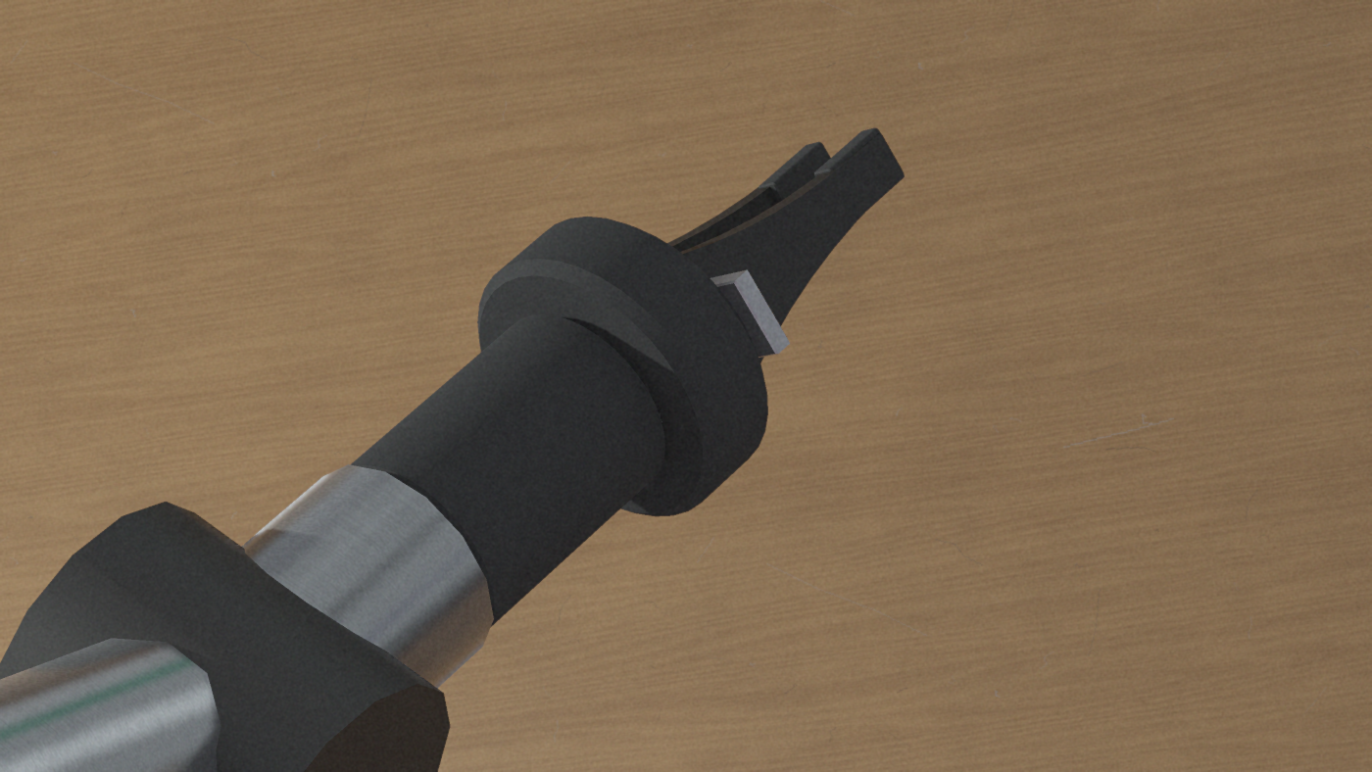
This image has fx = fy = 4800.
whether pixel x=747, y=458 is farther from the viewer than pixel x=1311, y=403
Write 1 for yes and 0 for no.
0
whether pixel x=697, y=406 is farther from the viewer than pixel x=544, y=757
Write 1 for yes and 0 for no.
0
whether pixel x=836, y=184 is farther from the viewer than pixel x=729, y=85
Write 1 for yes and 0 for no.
0
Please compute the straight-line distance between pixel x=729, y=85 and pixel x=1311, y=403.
0.32 m
